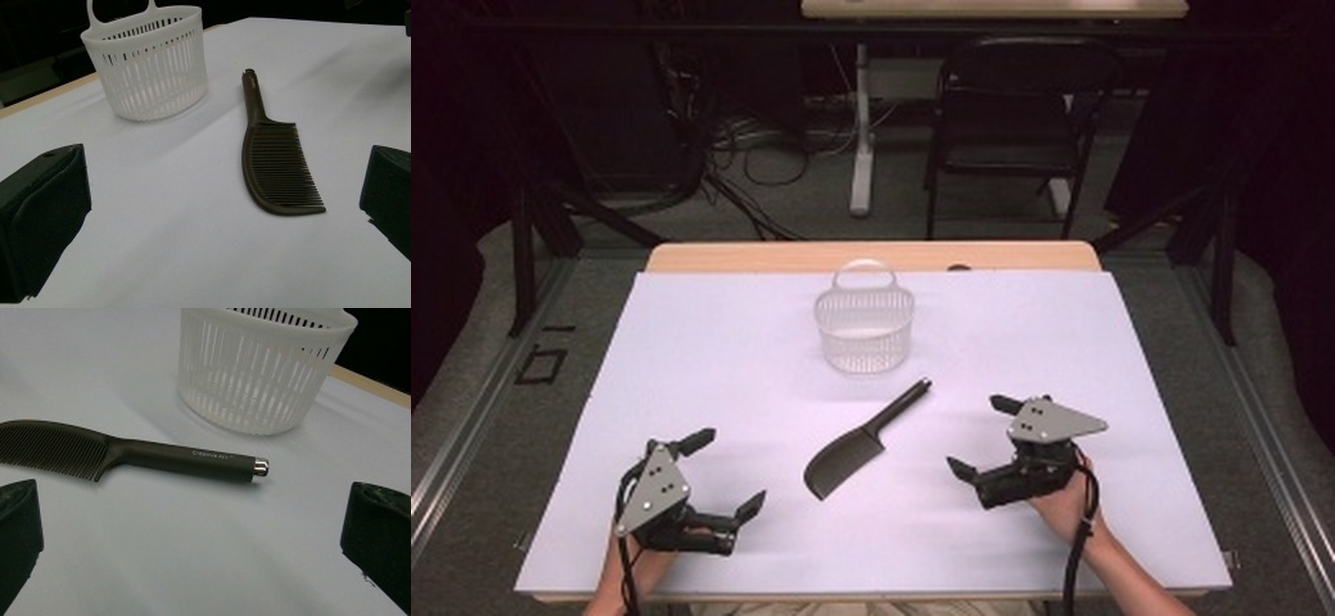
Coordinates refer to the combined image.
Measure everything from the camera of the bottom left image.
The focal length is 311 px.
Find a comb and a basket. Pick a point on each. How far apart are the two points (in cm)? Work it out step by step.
Comb: pixel (106, 452), depth ~ 22.6 cm
Basket: pixel (263, 361), depth ~ 22.0 cm
Offset across the image ~ 13.0 cm
Depth offset = 22.6 - 22.0 = 0.6 cm
Distance = sqrt(offset across the image**2 + depth offset**2) = sqrt(13.0**2 + 0.6**2) = 13.0 cm
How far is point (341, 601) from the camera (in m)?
0.166
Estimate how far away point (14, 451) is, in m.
0.228
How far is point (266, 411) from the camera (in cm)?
24.8
